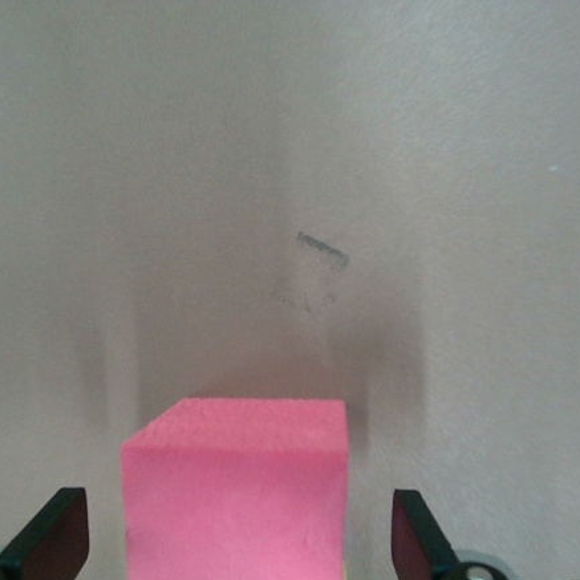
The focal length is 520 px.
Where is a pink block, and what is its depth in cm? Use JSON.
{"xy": [236, 483], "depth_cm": 12.8}
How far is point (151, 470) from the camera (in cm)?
13.0
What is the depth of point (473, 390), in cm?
17.8
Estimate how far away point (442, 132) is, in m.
0.17
